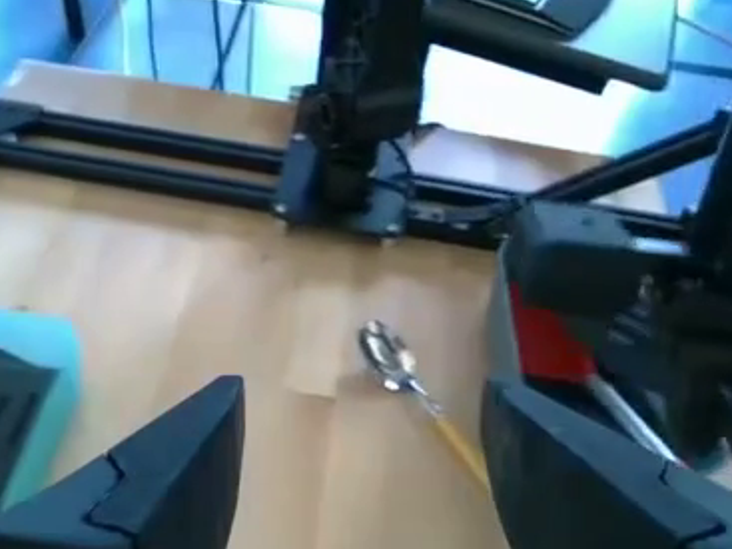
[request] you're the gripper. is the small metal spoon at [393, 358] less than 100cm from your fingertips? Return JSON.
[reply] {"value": true}
